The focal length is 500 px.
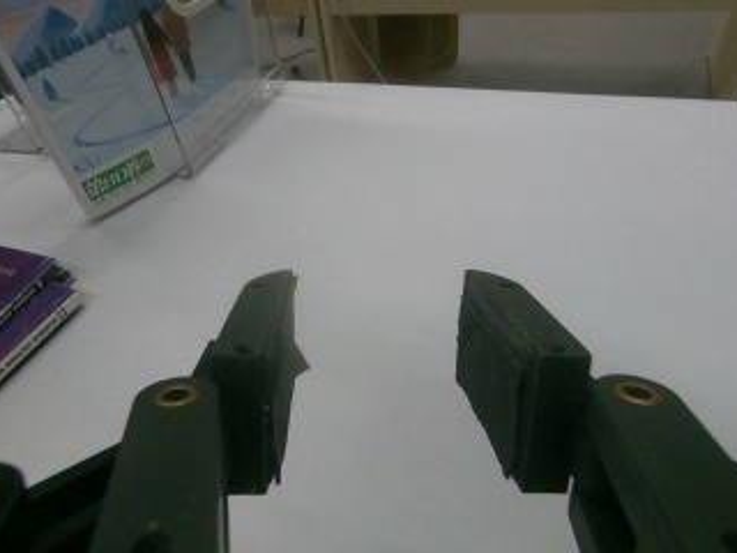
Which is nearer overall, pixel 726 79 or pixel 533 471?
pixel 533 471

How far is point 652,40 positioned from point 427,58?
866 mm

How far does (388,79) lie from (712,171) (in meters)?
1.857

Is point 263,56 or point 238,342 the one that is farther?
point 263,56

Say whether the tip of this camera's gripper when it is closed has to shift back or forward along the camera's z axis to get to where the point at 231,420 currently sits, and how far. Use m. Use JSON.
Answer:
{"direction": "back", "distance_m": 0.039}

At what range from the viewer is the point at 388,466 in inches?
7.22

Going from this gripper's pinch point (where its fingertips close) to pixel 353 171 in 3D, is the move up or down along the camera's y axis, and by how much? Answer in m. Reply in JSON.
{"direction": "up", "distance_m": 0.073}

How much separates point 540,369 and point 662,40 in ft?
7.718

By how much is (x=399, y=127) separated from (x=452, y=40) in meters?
1.839

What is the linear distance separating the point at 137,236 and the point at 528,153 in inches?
9.62

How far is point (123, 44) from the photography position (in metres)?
0.266

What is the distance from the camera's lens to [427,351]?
218 mm

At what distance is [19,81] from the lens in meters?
0.229

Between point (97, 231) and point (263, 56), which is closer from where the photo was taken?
point (97, 231)

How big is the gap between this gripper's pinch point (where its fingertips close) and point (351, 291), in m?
0.134

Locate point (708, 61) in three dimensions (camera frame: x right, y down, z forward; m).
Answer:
(1.159, -0.739, 1.793)

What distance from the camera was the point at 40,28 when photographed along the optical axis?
0.229 metres

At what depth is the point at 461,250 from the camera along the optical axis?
0.260m

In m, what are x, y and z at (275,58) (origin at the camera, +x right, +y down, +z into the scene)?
(-0.076, -0.177, 0.402)

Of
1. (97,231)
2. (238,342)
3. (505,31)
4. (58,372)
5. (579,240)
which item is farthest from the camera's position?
(505,31)

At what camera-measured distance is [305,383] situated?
21.2 centimetres

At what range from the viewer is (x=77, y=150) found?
0.267 m

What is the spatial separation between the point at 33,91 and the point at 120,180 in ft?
0.235

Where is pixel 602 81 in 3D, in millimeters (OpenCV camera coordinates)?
(805, -675, 1788)

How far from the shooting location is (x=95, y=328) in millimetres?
246

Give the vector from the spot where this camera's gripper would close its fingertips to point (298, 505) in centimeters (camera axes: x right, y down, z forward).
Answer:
(-2.6, 7.5, 6.3)

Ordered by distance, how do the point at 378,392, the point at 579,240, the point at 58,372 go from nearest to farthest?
the point at 378,392, the point at 58,372, the point at 579,240
